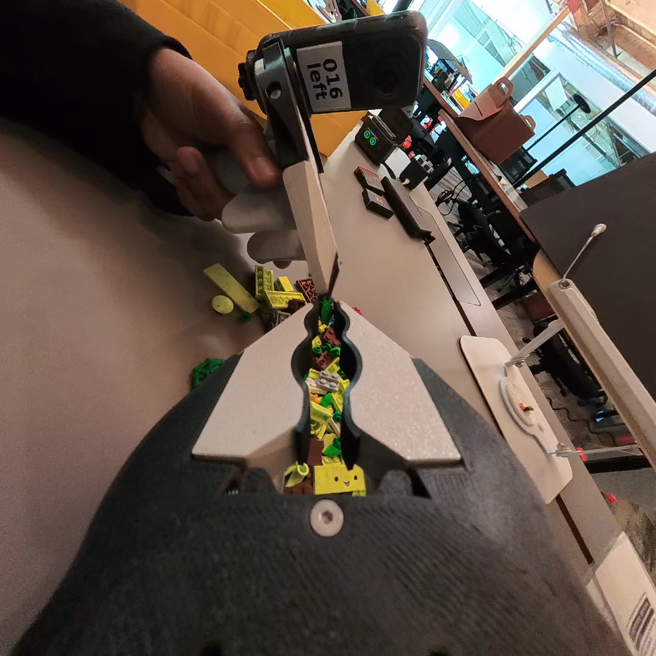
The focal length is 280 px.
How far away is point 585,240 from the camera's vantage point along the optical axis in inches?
12.96

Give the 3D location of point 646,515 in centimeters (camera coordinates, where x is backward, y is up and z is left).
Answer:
(-259.6, -177.1, -300.5)

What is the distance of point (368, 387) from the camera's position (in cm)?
8.2

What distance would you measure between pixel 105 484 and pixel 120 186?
20.5 cm

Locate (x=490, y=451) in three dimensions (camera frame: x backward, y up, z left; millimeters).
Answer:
(-65, -29, -38)

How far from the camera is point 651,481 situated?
1475mm

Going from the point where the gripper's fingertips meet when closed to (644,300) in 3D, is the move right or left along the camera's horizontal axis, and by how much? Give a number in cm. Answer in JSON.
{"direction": "right", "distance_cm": 32.3}

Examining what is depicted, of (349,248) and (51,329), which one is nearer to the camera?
(51,329)

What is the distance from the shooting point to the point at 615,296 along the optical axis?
0.294 metres

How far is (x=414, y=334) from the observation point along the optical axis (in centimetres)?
34.9

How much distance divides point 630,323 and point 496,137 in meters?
2.243

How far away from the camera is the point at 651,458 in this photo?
245 mm

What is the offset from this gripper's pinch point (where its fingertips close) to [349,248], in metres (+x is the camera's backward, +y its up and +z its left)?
(-0.202, 0.088, -0.027)

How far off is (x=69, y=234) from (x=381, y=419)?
21.5cm

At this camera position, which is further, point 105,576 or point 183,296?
point 183,296

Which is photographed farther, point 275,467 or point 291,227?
point 291,227

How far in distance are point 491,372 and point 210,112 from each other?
17.69 inches

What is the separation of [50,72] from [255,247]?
6.33 inches

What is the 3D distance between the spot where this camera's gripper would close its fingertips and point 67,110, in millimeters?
220

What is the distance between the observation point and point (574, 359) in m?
1.712

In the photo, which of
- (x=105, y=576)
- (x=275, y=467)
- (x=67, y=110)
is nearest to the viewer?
(x=105, y=576)

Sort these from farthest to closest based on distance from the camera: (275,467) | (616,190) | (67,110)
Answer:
(616,190), (67,110), (275,467)

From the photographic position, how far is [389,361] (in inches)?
3.66

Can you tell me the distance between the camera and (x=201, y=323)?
0.626 ft

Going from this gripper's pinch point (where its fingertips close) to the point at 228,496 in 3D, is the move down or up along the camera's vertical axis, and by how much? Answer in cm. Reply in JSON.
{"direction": "down", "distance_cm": 4.8}

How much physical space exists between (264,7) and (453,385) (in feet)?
1.532

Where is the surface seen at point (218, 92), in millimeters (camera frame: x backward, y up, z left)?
(-166, 142, 66)
